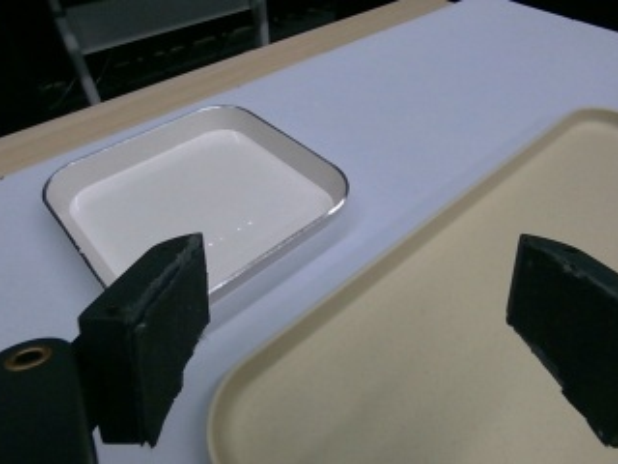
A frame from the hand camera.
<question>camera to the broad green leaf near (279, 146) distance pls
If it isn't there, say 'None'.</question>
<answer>None</answer>
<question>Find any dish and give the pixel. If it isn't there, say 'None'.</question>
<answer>(196, 194)</answer>
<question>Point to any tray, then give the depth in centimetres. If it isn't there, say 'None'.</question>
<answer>(495, 319), 21.8 cm</answer>
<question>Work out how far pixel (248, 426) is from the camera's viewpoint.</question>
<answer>About 18.5 cm from the camera.</answer>
